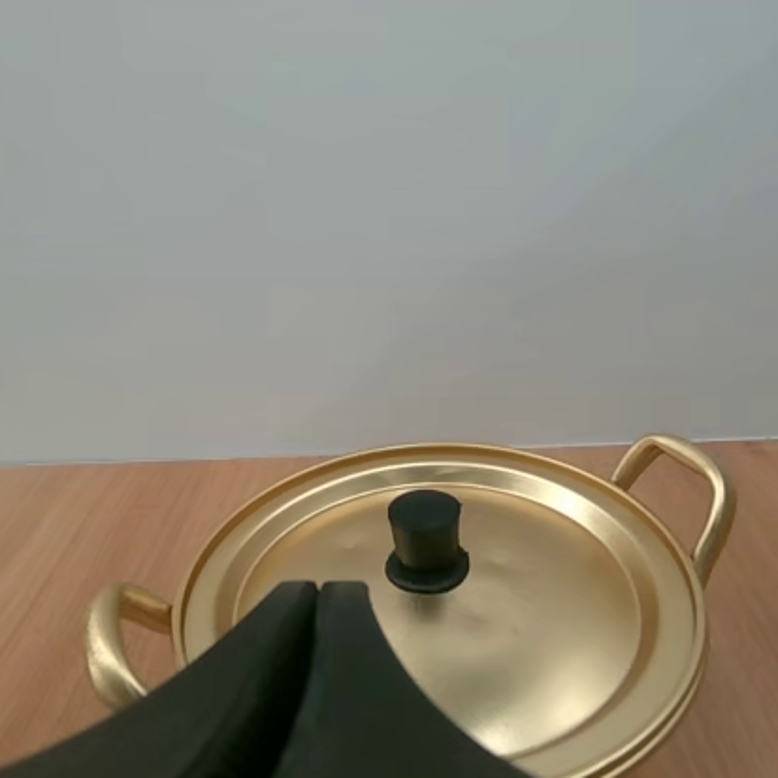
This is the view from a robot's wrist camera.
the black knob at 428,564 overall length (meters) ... 0.032
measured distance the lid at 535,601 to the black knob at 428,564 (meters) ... 0.035
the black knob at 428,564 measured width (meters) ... 0.020
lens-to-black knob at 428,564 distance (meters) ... 0.231
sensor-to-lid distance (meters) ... 0.225
